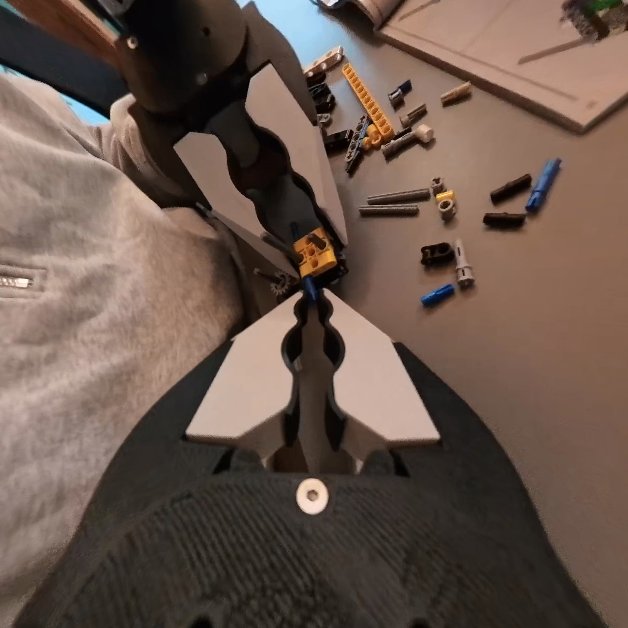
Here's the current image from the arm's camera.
Query: Is the spot at pixel column 346, row 342 set back farther from the camera than the spot at pixel column 449, row 142?
Result: No
Query: What's the camera's distance to the spot at pixel column 552, row 4 (cm)? A rough figure will do. Reply in plain English.
Result: The camera sees the spot at pixel column 552, row 4 at a depth of 14 centimetres.
Query: What's the distance to the spot at pixel column 616, row 77 from the camera position (cm)? A rough figure will do. Reply in plain English.
Result: The range from the camera to the spot at pixel column 616, row 77 is 11 centimetres.
Query: How much distance separates the camera from the spot at pixel column 175, row 172 (cm)? A rough figure will do. Reply in plain English.
Result: The distance between the lens and the spot at pixel column 175, row 172 is 15 centimetres.
Query: What's the z-distance of the spot at pixel column 452, row 469 from the camera (cm)? A rough figure will do. Reply in plain English.
Result: Looking through the camera, the spot at pixel column 452, row 469 is about 6 centimetres away.
Query: How far away from the viewer does the spot at pixel column 70, row 21 sit (cm)? A rough figure will do. Reply in plain English.
Result: The distance between the lens and the spot at pixel column 70, row 21 is 123 centimetres.
